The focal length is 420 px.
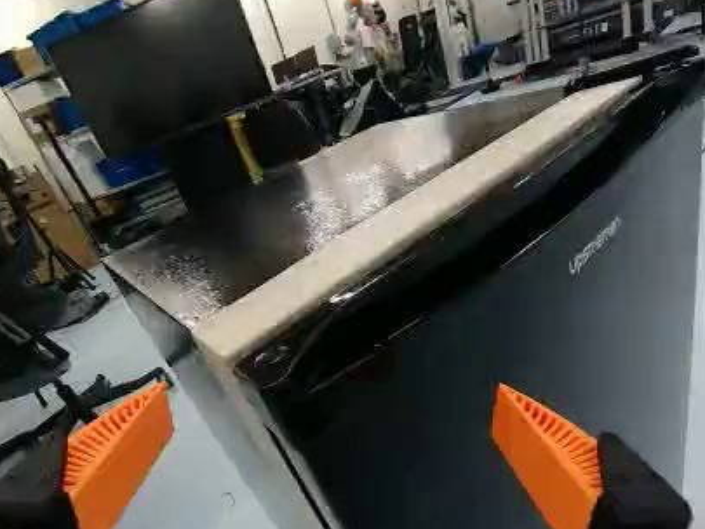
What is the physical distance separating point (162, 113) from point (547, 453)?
356.4 cm

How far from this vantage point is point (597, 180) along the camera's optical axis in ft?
0.906

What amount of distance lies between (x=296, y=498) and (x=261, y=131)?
4.576m

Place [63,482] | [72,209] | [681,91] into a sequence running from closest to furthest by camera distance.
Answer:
[63,482], [681,91], [72,209]

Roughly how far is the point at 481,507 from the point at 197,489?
110.3 centimetres

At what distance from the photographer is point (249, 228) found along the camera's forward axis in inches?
13.75

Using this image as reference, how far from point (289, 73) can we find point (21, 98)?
397.7cm

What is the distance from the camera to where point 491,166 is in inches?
11.08

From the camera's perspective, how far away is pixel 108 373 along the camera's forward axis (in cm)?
196.7

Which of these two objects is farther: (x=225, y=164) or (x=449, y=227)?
(x=225, y=164)

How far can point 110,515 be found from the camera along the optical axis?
0.407 feet

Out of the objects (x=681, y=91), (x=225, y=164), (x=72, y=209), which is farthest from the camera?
(x=72, y=209)

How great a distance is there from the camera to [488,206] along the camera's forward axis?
239 mm

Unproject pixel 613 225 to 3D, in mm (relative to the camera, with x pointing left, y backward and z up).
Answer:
(-178, -292, 26)

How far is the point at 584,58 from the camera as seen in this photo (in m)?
5.909

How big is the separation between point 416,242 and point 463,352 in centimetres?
6.1

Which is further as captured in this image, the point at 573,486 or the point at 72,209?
the point at 72,209

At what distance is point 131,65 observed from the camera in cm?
282.9

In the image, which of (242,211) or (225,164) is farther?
(225,164)

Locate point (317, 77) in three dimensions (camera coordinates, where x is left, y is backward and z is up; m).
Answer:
(0.514, -6.370, 2.739)

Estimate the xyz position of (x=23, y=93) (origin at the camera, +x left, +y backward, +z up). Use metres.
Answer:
(2.675, -3.375, 1.392)

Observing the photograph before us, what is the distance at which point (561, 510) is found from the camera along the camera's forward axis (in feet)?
0.414

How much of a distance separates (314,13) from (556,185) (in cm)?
795.4
